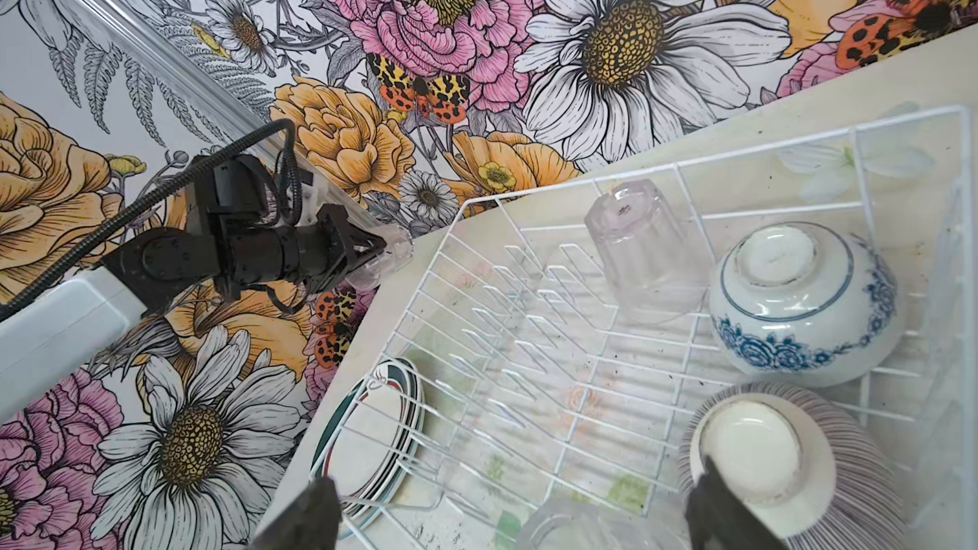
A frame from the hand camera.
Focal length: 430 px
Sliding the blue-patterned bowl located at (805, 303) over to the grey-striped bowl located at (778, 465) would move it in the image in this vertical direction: down.
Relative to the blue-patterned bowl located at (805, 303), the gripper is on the left.
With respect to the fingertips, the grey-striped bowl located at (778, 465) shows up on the right side of the frame.
